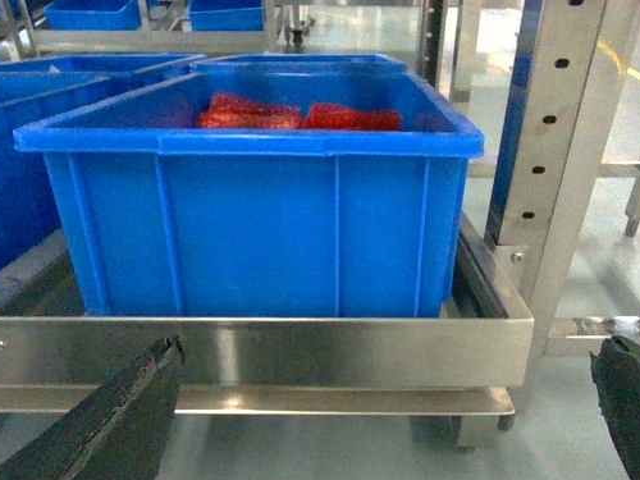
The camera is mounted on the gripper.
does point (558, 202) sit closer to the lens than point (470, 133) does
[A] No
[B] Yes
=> A
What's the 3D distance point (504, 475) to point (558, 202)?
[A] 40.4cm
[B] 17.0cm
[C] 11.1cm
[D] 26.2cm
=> A
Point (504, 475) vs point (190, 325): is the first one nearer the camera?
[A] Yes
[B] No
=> B
